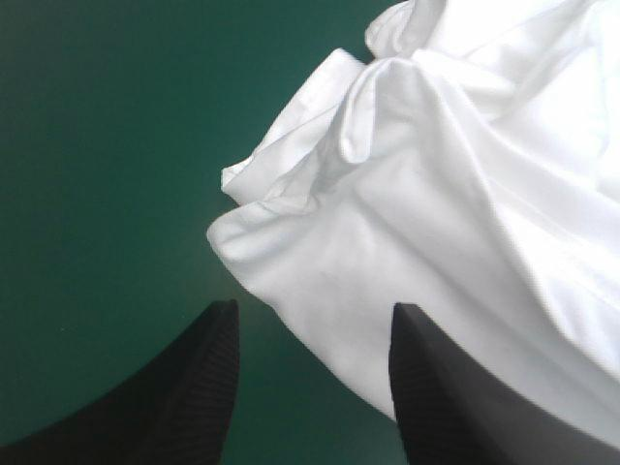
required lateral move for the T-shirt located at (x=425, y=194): Right
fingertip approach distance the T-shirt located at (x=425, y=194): 108 mm
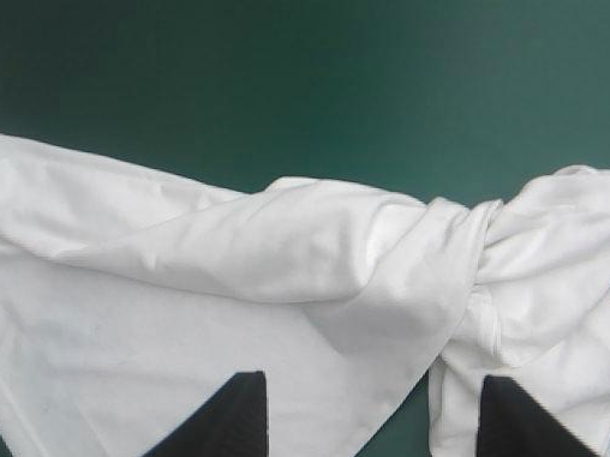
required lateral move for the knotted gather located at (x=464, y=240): Right
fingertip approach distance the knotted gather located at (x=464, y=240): 212 mm
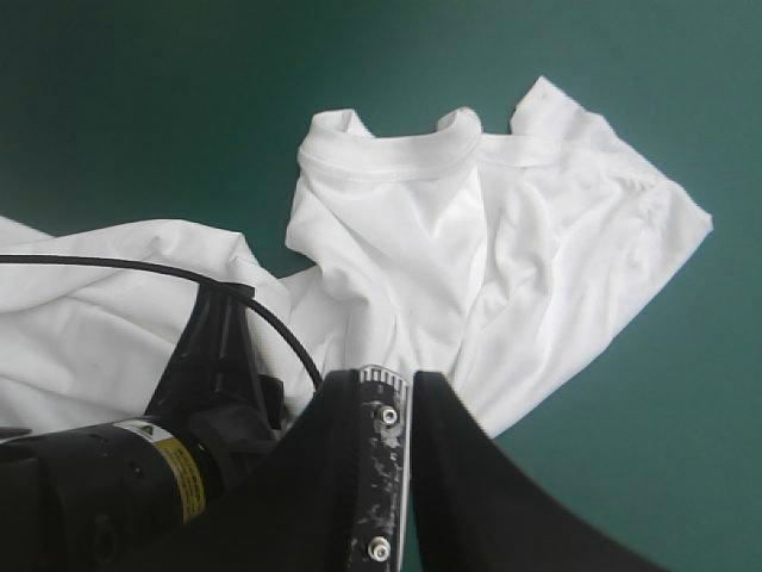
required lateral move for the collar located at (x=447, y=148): Right
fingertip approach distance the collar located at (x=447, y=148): 269 mm
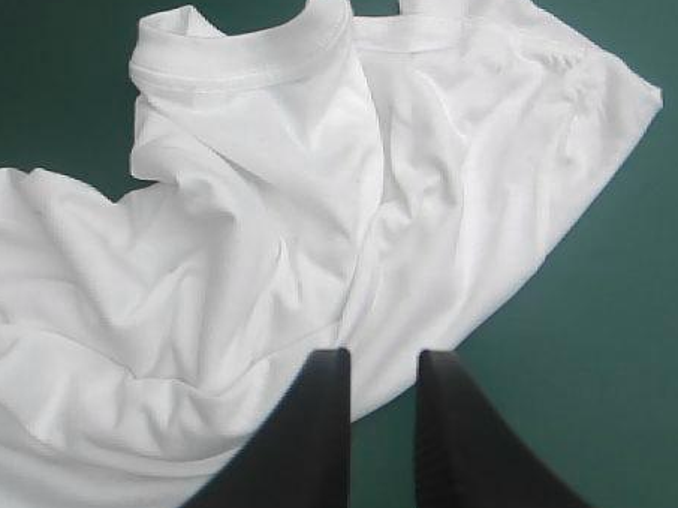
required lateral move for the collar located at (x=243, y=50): Left
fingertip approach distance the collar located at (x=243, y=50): 268 mm
